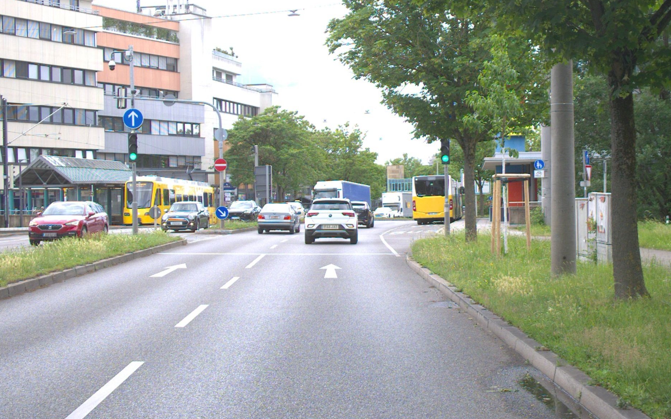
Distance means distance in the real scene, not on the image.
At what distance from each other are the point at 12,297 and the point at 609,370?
10.7 meters

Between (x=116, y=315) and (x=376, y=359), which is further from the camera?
(x=116, y=315)

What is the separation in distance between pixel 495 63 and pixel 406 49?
6.89ft

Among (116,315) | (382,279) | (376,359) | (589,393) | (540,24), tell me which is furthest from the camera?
(382,279)

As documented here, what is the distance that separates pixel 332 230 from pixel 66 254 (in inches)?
694

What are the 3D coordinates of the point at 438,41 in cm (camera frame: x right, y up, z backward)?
(250, 406, -2992)

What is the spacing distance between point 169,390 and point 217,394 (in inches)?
15.0

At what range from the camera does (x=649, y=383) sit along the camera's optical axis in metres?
8.49

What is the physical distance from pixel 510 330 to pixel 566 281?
5095 mm

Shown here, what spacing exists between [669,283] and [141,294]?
7805mm

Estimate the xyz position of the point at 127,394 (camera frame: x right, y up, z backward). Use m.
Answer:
(-1.59, -1.41, -9.44)

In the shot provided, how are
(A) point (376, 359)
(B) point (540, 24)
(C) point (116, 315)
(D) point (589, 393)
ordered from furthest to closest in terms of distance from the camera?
1. (C) point (116, 315)
2. (B) point (540, 24)
3. (A) point (376, 359)
4. (D) point (589, 393)

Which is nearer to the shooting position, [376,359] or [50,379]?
[50,379]

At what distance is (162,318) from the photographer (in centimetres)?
1532

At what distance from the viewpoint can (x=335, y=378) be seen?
10.3 metres

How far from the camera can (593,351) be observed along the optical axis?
10.2 meters

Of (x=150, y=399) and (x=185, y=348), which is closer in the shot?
(x=150, y=399)

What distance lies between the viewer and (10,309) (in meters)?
16.2

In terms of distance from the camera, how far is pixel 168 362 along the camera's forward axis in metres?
11.2

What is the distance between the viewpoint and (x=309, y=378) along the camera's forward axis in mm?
10234

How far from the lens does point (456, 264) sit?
2277 centimetres

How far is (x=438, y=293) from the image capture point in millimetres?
19162

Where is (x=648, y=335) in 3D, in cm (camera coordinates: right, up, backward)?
(264, -106, -1039)
